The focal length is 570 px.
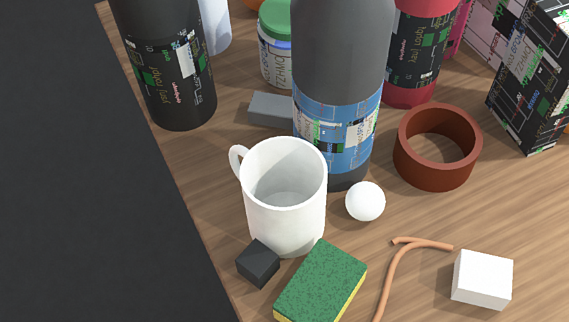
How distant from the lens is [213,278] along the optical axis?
4.816 feet

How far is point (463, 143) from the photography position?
65.9cm

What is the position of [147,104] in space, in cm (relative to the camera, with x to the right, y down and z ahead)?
(-16.4, -6.8, 67.8)

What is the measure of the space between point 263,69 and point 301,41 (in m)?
0.256

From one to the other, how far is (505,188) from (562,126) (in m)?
0.092

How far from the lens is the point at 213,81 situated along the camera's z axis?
684 mm

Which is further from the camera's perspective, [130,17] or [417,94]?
[417,94]

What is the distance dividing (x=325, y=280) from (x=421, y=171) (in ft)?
0.536

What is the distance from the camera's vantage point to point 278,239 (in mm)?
562

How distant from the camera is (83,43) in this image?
195.9cm

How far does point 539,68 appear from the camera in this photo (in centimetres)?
58.7

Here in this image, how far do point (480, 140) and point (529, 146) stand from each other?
7.3 cm

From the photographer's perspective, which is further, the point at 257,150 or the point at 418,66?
the point at 418,66

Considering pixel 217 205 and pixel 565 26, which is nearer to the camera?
pixel 565 26

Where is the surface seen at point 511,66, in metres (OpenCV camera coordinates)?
(0.253, -0.105, 0.630)

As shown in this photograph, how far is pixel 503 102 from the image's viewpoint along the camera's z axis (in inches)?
26.24

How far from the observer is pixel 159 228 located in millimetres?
1554

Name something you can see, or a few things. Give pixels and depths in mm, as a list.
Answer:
- block (271, 110): 680 mm
- sponge (321, 286): 547 mm
- ball (365, 201): 589 mm
